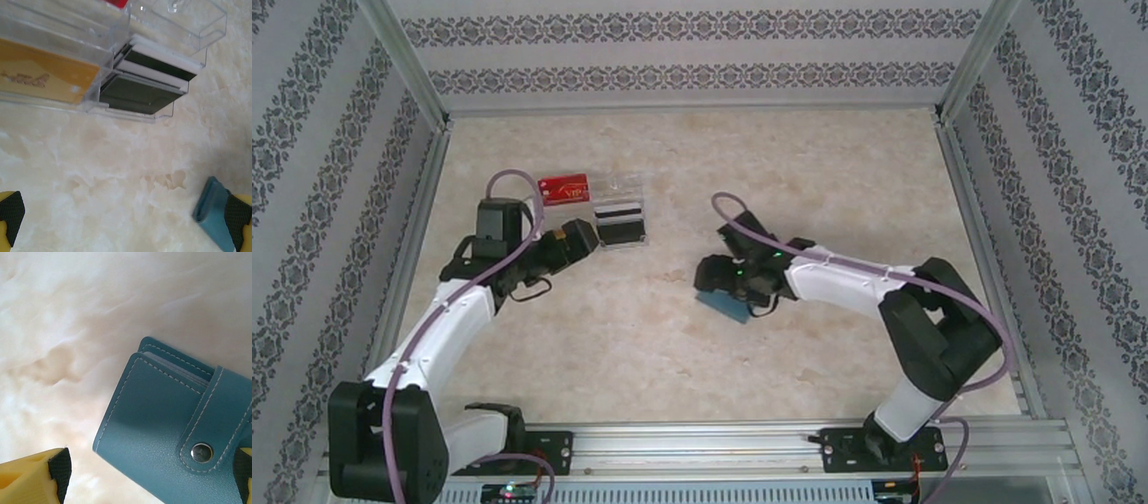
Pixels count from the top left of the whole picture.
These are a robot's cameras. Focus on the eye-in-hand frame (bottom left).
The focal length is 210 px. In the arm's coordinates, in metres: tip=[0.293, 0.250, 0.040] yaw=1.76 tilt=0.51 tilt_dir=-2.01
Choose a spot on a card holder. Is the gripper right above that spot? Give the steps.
Card holder: pixel (156, 435)
Where the gripper would land: (157, 452)
Gap right in the picture: about -0.001 m
Gap up in the picture: about 0.007 m
Picture right, in the arm's axes = (cos(yaw), sin(yaw)) = (cos(1.76), sin(1.76)) = (-0.188, 0.982)
Picture up, in the arm's axes = (-sin(yaw), cos(yaw)) = (-0.982, -0.188)
Move = gap right * picture right + gap up * picture up = -0.001 * (-0.188, 0.982) + 0.007 * (-0.982, -0.188) = (-0.007, -0.002) m
New position = tip + move = (0.293, 0.250) + (-0.007, -0.002) = (0.286, 0.248) m
Length of the move = sqrt((-0.007)^2 + (-0.002)^2) = 0.007 m
Lined up (within 0.02 m)? 0.007 < 0.02, so yes
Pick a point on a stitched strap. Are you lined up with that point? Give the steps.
Stitched strap: pixel (219, 415)
Where the gripper would land: (157, 452)
Gap right in the picture: about 0.027 m
Gap up in the picture: about 0.021 m
Picture right, in the arm's axes = (cos(yaw), sin(yaw)) = (cos(1.76), sin(1.76)) = (-0.188, 0.982)
Picture up, in the arm's axes = (-sin(yaw), cos(yaw)) = (-0.982, -0.188)
Move = gap right * picture right + gap up * picture up = 0.027 * (-0.188, 0.982) + 0.021 * (-0.982, -0.188) = (-0.026, 0.023) m
New position = tip + move = (0.293, 0.250) + (-0.026, 0.023) = (0.267, 0.273) m
Length of the move = sqrt((-0.026)^2 + 0.023^2) = 0.035 m
Lined up (within 0.02 m)? 0.035 >= 0.02, so no
